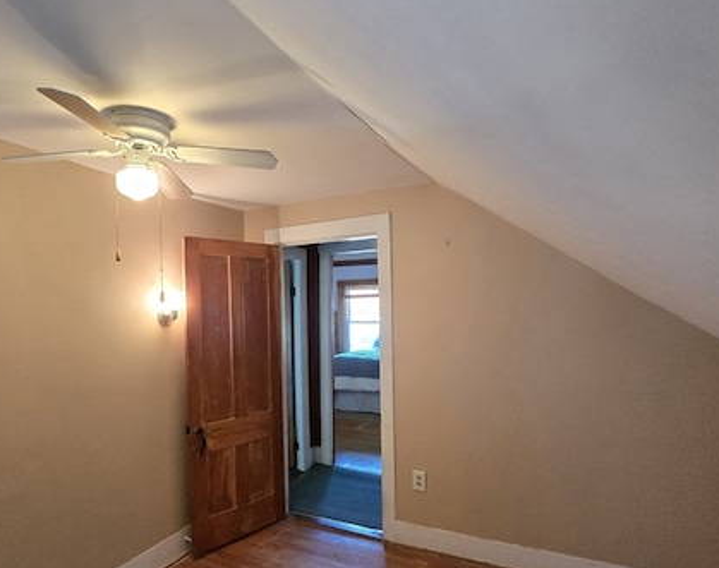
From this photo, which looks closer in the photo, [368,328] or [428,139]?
[428,139]

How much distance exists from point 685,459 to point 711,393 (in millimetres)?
352

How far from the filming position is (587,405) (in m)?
2.53

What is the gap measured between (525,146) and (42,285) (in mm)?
2228

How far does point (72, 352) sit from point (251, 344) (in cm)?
114

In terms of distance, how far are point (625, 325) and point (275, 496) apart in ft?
8.25

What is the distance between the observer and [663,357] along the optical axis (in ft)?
7.88

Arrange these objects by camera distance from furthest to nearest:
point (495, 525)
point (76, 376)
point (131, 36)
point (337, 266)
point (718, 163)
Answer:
point (337, 266) > point (495, 525) > point (76, 376) > point (131, 36) > point (718, 163)

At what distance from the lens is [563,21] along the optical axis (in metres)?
0.57

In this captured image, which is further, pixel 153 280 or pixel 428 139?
pixel 153 280

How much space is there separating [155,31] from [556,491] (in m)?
2.82

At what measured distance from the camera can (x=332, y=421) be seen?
441 centimetres

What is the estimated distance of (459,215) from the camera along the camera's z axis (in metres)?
2.85

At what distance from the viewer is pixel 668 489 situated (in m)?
2.35

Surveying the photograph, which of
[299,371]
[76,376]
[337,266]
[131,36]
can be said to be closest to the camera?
[131,36]

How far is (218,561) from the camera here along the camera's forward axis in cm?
262

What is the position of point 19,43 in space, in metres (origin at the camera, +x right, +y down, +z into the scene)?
(-0.98, -0.69, 1.30)

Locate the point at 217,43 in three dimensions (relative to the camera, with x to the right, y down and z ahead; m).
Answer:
(-0.42, -0.68, 1.34)

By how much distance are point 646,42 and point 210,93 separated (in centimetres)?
145

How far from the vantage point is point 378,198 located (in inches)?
121

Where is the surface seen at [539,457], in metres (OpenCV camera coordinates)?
(1.02, 1.01, 2.60)

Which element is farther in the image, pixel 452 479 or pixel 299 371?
pixel 299 371

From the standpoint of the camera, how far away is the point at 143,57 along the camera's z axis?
1.40 meters
